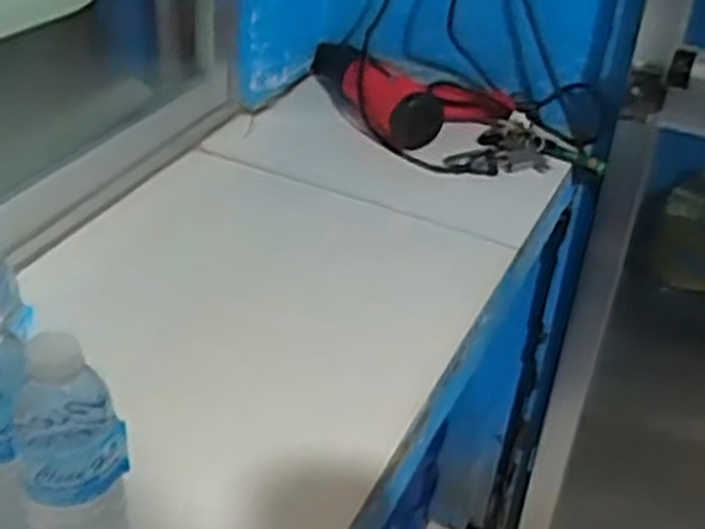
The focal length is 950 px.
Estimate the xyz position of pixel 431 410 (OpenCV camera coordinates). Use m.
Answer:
(0.074, 0.137, 0.887)

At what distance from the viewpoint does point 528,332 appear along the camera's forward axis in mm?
1419

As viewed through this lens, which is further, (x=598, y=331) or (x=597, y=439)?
(x=597, y=439)

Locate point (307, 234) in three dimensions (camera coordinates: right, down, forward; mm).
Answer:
(-52, -35, 1106)

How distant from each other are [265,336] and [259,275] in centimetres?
8.1

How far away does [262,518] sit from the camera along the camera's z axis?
0.704m

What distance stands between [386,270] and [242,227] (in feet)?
0.574

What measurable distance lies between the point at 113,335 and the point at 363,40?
0.505 m

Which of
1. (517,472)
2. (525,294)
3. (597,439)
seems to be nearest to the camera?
(525,294)

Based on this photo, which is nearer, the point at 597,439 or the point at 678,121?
the point at 678,121

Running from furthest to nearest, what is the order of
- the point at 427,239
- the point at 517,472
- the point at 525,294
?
the point at 517,472, the point at 525,294, the point at 427,239

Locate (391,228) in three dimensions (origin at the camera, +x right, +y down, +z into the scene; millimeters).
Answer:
(45, -41, 1081)

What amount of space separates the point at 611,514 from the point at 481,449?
51.3cm

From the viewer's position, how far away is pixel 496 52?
121.2cm

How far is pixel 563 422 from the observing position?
1.549 meters

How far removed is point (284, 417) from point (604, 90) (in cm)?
58.7

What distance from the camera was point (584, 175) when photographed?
1.197m

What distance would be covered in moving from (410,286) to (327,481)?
0.412 metres

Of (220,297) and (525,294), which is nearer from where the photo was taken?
(220,297)

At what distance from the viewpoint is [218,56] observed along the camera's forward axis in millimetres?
1185

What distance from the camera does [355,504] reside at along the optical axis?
73.2 cm

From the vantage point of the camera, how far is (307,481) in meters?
0.734

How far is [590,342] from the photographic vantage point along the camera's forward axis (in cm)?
146.3
